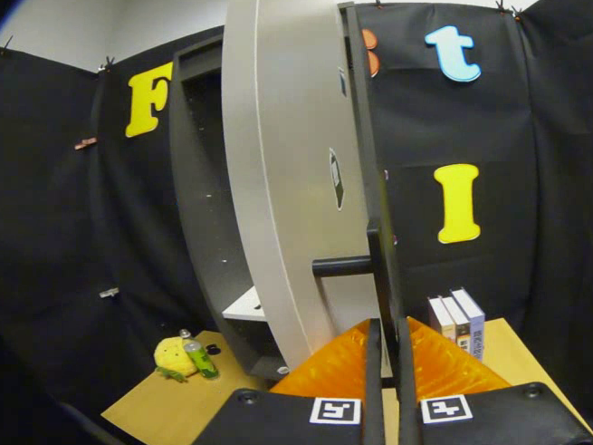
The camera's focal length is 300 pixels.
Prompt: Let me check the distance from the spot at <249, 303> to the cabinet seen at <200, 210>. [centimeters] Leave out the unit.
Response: 24.9

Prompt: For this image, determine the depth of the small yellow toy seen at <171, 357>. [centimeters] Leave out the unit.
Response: 68.7

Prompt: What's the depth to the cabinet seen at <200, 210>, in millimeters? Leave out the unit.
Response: 611

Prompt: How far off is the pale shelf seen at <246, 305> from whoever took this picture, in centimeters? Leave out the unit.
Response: 63.0

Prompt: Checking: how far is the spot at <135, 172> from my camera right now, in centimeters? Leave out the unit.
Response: 96.0

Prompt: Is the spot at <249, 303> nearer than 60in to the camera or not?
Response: Yes.

